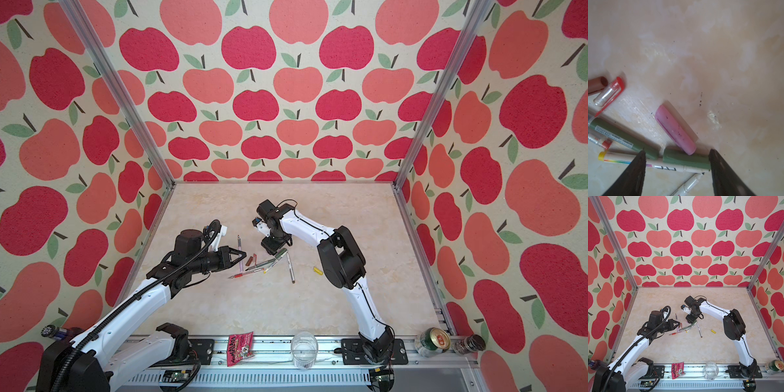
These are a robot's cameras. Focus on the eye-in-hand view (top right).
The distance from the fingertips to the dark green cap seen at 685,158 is 3.3 cm.
